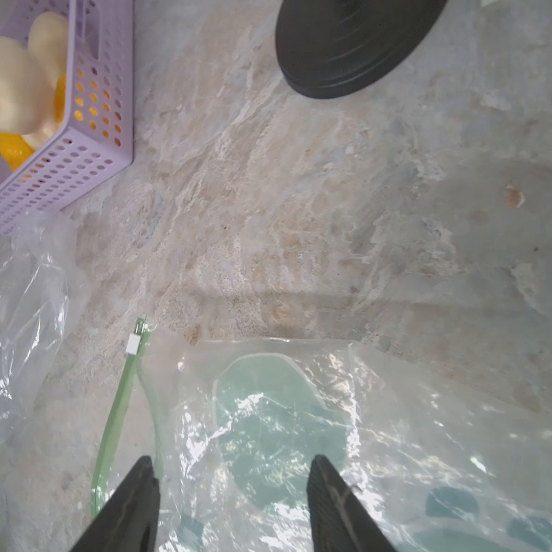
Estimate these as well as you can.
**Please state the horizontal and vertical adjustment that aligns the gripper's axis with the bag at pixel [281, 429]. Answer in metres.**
0.034 metres to the right / 0.088 metres down.

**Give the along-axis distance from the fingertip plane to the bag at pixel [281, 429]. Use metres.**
0.091 metres.

